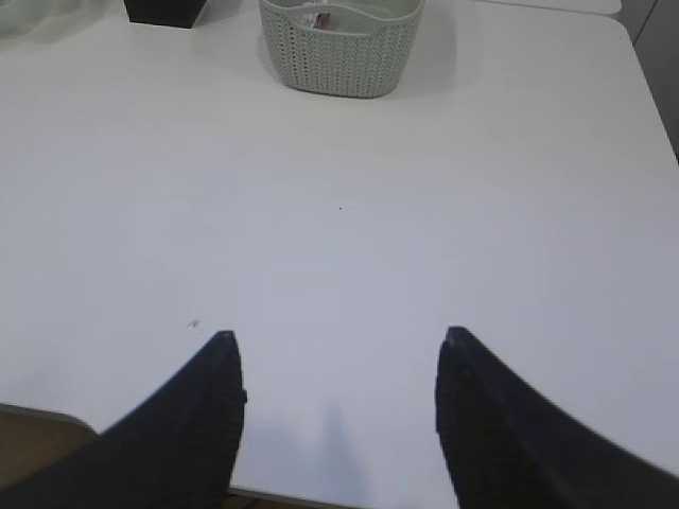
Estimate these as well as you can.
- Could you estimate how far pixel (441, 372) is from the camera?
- As far as I can tell, pixel (441, 372) is 116 millimeters from the camera.
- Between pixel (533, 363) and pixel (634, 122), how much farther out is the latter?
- With pixel (533, 363) set to zero depth, pixel (634, 122) sits at 161 millimeters.
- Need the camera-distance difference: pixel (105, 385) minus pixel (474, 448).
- Measured from the camera, pixel (105, 385) sits behind pixel (474, 448) by 235 millimeters.
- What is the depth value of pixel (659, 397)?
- The scene depth at pixel (659, 397) is 341 millimeters.
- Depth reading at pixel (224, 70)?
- The scene depth at pixel (224, 70) is 541 millimeters.
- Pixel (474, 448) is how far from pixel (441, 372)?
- distance from pixel (441, 372) to pixel (474, 448) is roughly 22 millimeters
